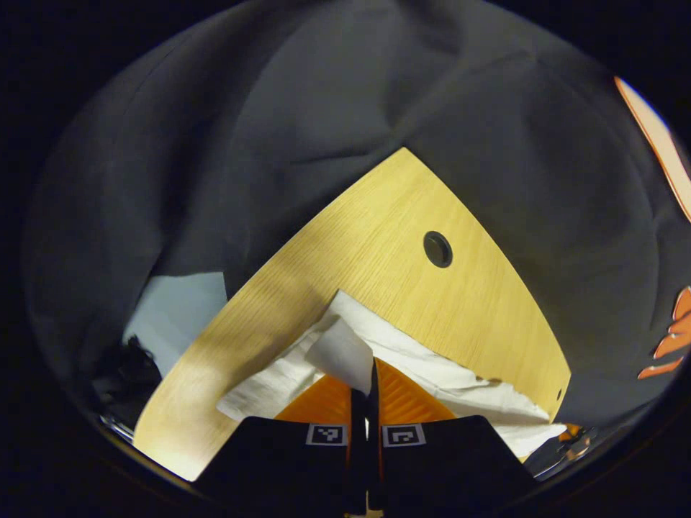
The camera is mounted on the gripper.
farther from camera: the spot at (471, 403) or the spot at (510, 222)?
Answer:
the spot at (510, 222)
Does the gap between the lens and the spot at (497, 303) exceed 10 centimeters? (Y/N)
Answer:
Y
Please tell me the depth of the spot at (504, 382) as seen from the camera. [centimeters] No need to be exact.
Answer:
about 25 centimeters
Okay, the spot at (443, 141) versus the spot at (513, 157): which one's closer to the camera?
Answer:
the spot at (513, 157)
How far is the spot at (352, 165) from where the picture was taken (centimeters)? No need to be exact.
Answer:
about 29 centimeters
